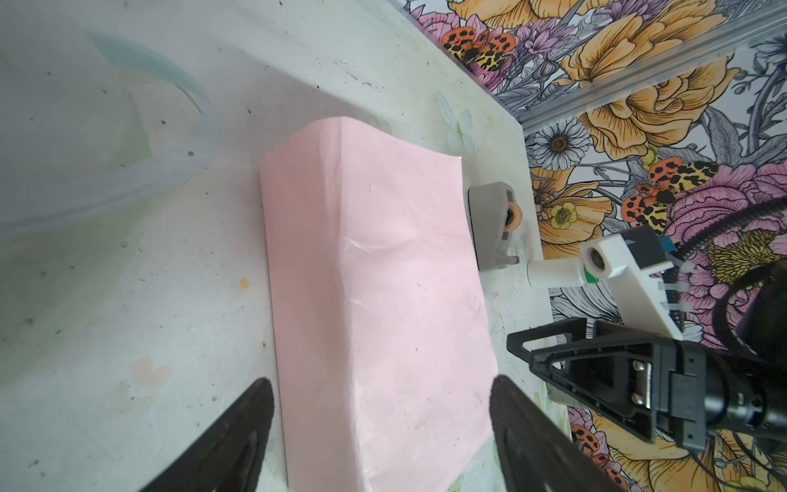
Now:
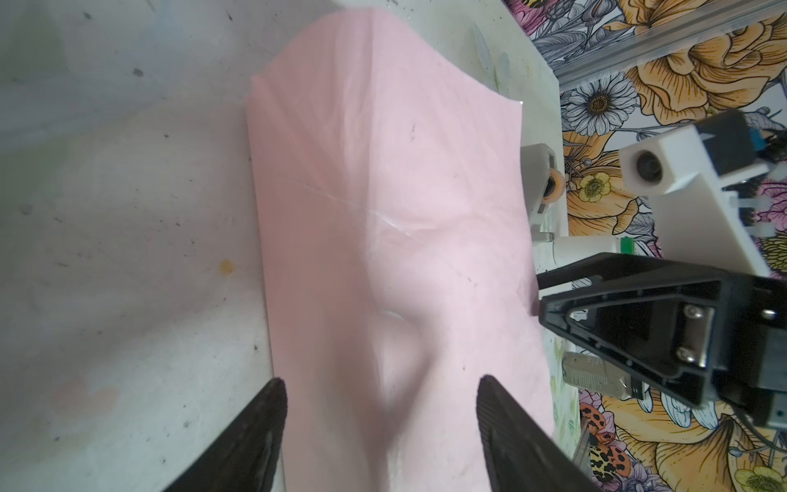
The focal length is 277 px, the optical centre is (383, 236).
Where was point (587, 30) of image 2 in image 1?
[539, 85]
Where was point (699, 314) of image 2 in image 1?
moved
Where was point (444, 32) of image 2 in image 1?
[411, 100]
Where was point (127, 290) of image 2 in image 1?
[179, 298]
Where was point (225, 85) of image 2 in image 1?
[245, 156]
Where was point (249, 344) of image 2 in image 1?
[259, 341]
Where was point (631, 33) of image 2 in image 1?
[577, 86]
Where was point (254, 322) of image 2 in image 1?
[263, 325]
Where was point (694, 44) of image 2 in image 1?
[629, 94]
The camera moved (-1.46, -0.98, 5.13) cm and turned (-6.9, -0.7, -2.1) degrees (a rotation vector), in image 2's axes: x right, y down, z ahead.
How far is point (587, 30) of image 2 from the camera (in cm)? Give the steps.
Same point in image 1: (539, 85)
Lens distortion: small, but non-square pixels can throw off triangulation
Depth ≈ 51.4 cm
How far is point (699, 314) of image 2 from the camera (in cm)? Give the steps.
Same point in image 1: it moved, so can't triangulate
Depth ≈ 13.9 cm
